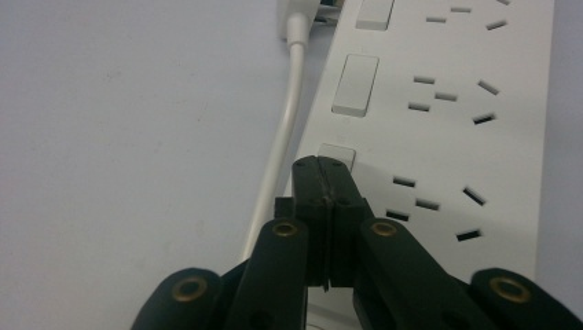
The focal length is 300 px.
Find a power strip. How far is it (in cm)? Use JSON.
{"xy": [428, 114], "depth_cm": 11.4}
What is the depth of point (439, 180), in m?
0.106
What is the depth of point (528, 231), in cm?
9.5
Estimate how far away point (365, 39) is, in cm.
13.2
